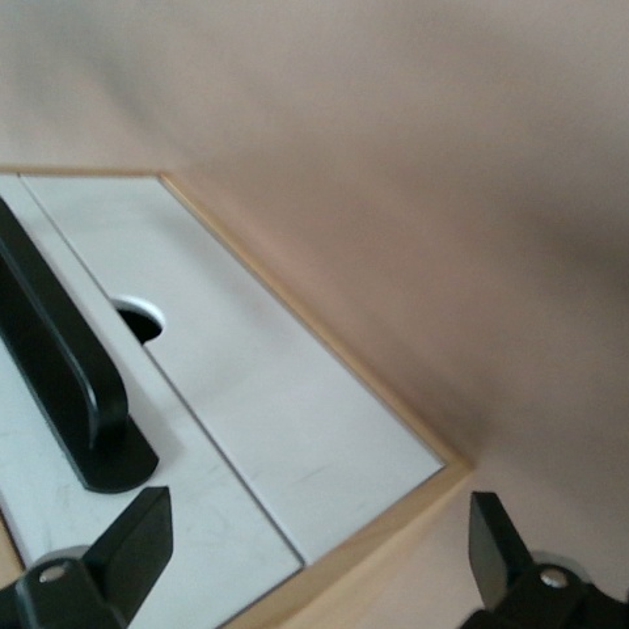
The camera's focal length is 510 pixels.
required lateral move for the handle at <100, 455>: left
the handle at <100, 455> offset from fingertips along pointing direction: 3.8 cm
